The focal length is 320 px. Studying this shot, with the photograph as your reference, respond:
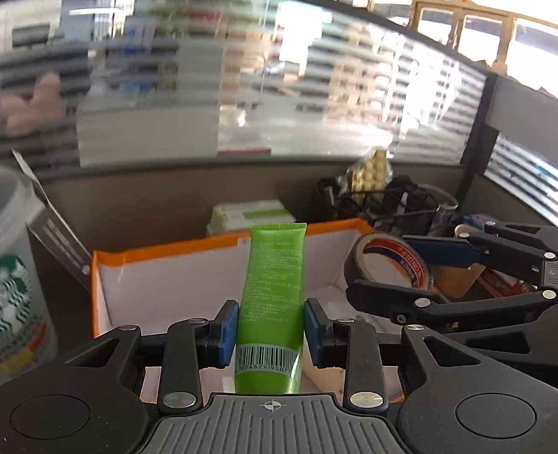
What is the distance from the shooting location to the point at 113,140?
1.014 ft

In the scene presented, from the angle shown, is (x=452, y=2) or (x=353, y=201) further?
(x=452, y=2)

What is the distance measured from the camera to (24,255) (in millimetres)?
189

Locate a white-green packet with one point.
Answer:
(249, 212)

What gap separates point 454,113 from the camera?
51.1cm

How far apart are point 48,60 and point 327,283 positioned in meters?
0.42

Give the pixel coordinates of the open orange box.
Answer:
[170, 252]

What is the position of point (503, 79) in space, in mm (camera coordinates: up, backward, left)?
(305, -486, -465)

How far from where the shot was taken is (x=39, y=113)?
0.821ft

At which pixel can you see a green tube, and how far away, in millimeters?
[274,288], 154 millimeters

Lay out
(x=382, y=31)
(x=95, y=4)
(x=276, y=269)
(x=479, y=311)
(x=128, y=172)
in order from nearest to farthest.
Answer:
(x=479, y=311)
(x=276, y=269)
(x=95, y=4)
(x=128, y=172)
(x=382, y=31)

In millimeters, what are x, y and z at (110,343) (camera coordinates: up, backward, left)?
(-33, -79, 49)

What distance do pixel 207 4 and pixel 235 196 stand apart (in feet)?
0.79

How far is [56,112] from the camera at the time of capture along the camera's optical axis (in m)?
0.26

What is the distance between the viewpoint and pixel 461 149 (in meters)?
0.58

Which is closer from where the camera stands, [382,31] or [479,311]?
[479,311]

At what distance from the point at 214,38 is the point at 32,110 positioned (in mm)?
212

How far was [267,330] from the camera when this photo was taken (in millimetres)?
136

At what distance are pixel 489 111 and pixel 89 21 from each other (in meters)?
0.70

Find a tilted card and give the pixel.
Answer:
(55, 229)

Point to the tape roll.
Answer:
[391,265]

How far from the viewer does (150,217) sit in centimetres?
37.1
